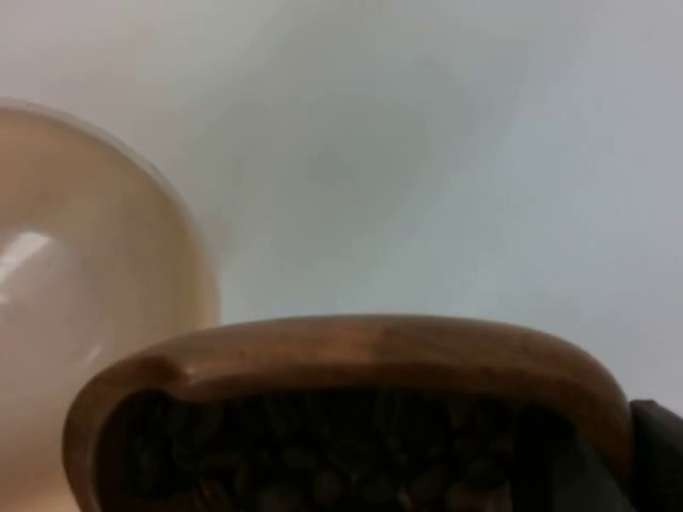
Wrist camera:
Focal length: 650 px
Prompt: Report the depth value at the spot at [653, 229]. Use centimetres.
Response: It's about 40.4 centimetres away.

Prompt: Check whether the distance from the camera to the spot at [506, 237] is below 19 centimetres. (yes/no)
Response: No.

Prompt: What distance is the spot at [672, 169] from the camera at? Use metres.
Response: That's 0.406 metres.

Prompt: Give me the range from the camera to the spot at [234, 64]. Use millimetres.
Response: I'd say 340 millimetres.

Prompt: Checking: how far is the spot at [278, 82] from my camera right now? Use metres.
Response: About 0.346 metres.

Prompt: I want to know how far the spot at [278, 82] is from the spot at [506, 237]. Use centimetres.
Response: Estimated: 15.6 centimetres.

